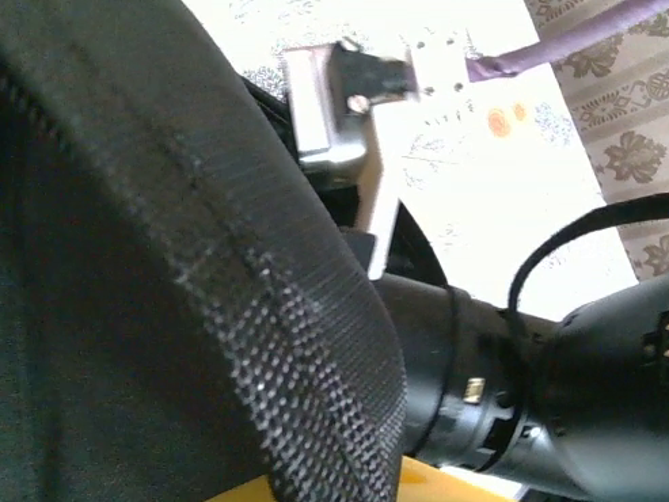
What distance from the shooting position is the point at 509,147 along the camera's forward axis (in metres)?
0.550

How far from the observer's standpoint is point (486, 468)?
0.156m

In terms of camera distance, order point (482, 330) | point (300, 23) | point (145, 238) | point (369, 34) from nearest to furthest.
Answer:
point (145, 238) < point (482, 330) < point (300, 23) < point (369, 34)

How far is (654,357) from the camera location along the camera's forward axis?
0.097 m

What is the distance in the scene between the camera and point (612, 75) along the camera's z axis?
62.7 cm

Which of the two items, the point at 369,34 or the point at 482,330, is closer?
the point at 482,330

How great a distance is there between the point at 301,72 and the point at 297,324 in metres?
0.124

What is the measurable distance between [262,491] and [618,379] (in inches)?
3.01

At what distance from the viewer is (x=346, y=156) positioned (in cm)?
16.5

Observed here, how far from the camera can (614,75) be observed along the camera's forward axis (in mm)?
626

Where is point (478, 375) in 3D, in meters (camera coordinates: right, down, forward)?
(0.042, 0.036, 0.152)

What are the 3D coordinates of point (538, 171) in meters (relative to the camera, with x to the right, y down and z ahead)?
(0.220, -0.085, 0.570)

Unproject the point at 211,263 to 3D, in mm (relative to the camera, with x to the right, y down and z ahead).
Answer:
(-13, 1, 54)

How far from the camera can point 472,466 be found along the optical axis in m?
0.159

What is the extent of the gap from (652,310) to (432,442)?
2.95 inches

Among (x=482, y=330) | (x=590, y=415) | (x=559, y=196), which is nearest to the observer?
(x=590, y=415)

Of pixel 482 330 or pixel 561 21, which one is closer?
pixel 482 330

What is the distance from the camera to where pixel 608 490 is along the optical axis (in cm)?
12.1

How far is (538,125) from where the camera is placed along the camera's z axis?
0.584 m

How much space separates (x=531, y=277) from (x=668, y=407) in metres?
0.463

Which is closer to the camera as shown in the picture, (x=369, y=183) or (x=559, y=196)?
(x=369, y=183)

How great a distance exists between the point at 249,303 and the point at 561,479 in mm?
129

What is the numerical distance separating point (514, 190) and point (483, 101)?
0.096 metres
